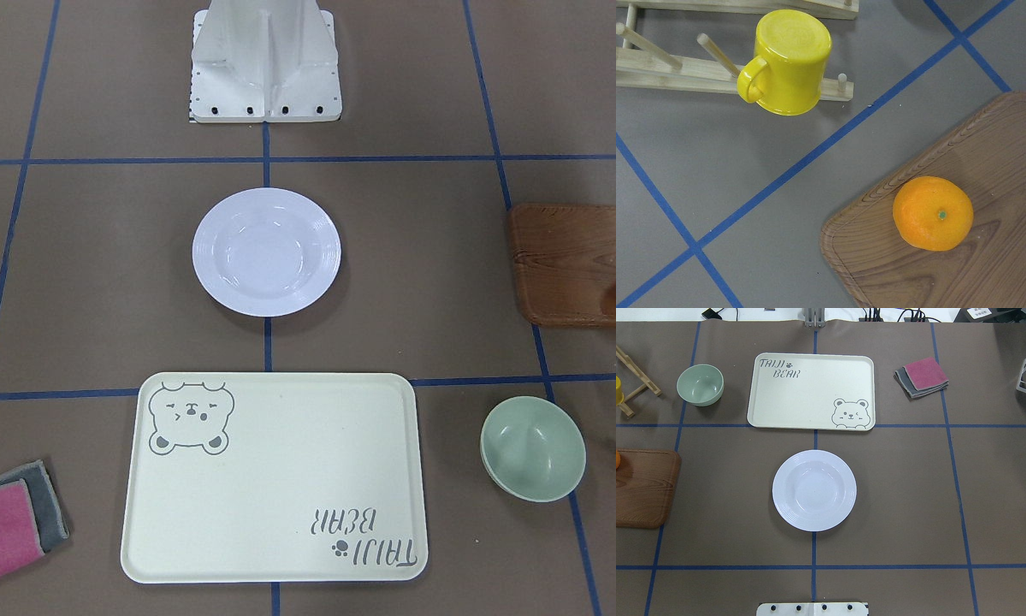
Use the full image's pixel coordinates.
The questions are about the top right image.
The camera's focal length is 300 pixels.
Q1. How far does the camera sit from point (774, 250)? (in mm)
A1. 343

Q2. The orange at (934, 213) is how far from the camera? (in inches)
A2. 10.8

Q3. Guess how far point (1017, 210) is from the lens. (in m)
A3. 0.326

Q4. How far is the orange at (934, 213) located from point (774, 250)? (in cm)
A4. 18.0

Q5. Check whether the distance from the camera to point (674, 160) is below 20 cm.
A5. No.

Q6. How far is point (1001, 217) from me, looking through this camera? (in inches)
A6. 12.8

